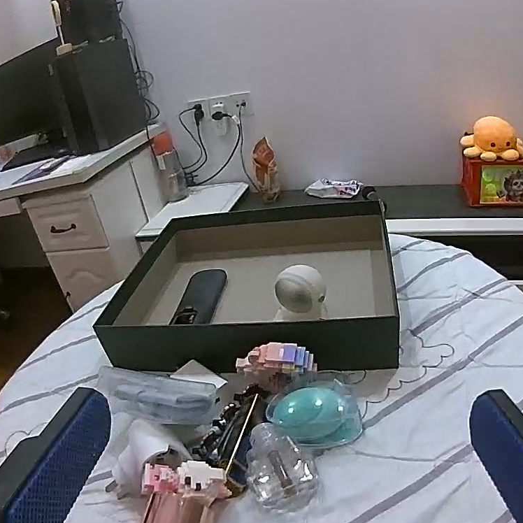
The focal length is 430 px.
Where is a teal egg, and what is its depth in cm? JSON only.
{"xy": [312, 410], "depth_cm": 30.1}
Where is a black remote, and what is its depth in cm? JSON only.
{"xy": [200, 296], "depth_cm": 47.5}
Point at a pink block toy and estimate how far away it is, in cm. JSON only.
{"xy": [282, 355], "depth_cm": 32.7}
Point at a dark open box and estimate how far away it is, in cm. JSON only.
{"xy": [249, 344], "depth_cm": 35.8}
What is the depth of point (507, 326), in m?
0.37
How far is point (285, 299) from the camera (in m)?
0.38
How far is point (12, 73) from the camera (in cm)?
139.3
